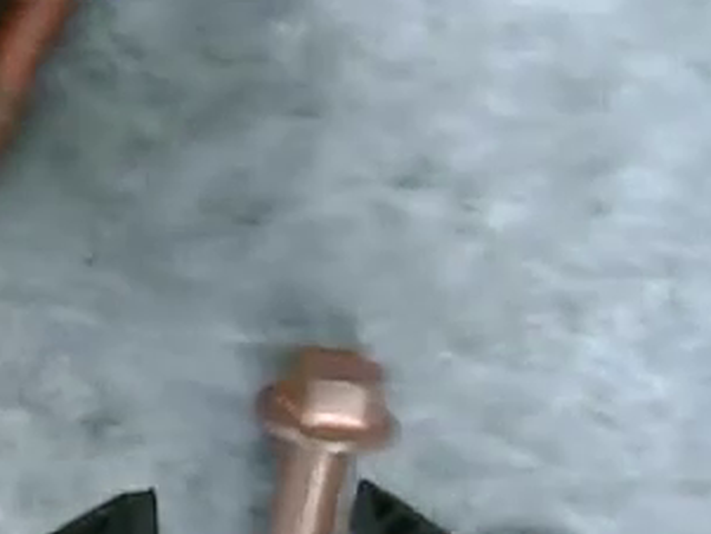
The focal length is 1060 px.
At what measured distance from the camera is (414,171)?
0.522 feet

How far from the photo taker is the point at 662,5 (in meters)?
0.157

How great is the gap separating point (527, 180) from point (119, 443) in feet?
0.242

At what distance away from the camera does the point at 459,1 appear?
15.5 centimetres

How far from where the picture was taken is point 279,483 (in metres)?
0.158

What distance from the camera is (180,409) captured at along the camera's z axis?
164 millimetres

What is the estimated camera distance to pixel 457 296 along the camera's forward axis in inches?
6.41

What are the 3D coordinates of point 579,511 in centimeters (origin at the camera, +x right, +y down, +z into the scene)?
(3.5, 3.8, 17.0)

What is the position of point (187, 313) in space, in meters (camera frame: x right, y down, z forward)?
(-0.026, 0.007, 0.161)

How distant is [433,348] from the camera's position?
164 mm

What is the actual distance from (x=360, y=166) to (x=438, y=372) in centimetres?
3.4

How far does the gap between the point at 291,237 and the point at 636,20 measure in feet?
0.184

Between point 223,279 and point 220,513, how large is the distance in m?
0.038

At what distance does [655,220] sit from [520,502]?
0.155ft

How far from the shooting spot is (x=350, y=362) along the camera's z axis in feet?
0.498

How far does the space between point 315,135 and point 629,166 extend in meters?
0.045

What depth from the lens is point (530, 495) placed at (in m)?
0.170

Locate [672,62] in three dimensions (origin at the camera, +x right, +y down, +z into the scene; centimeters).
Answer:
(4.4, -2.8, 15.8)
